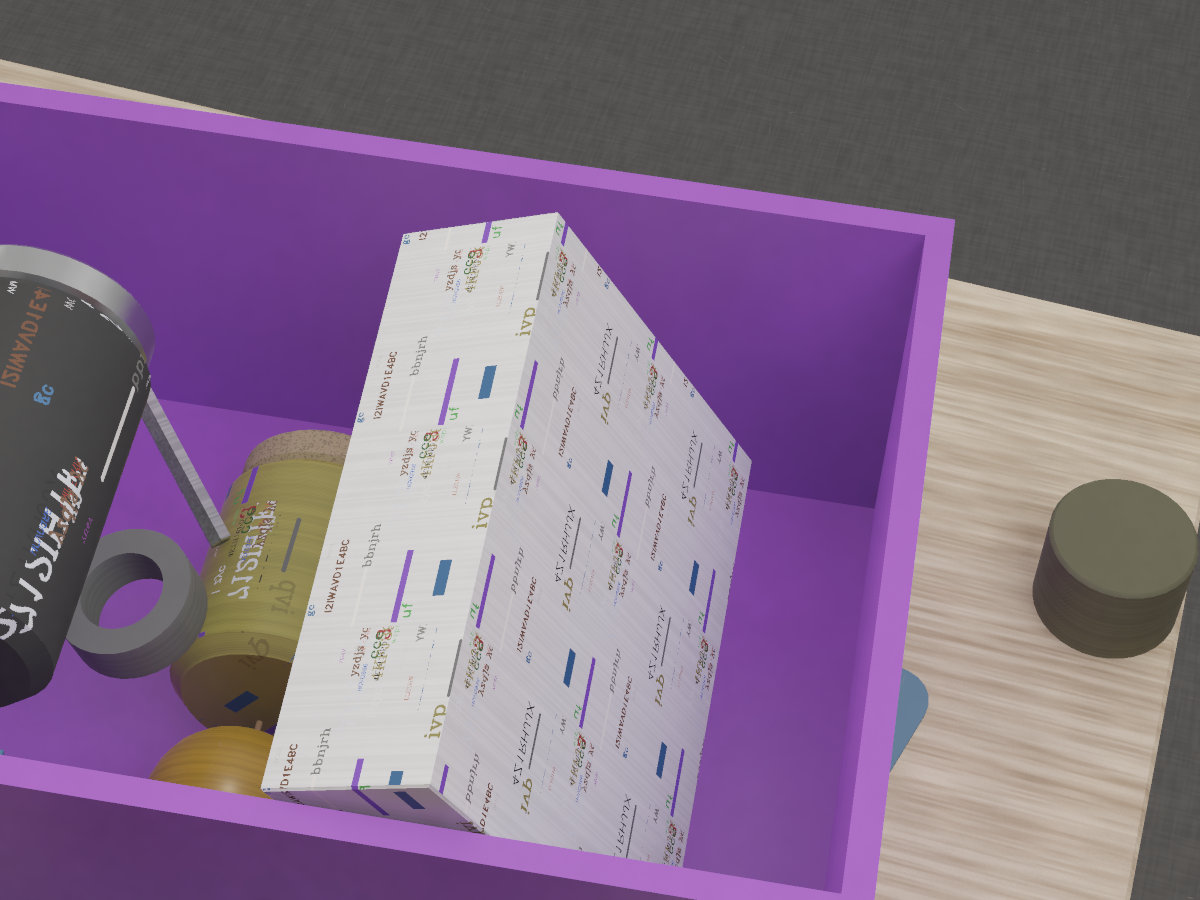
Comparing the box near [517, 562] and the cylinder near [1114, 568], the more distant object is the cylinder.
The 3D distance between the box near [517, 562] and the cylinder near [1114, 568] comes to 30.1 centimetres.
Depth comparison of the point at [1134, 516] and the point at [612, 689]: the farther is the point at [1134, 516].
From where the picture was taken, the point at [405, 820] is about 81.3 centimetres away.
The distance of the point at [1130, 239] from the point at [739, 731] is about 110.2 centimetres.
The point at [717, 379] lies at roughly 105.5 centimetres from the camera.
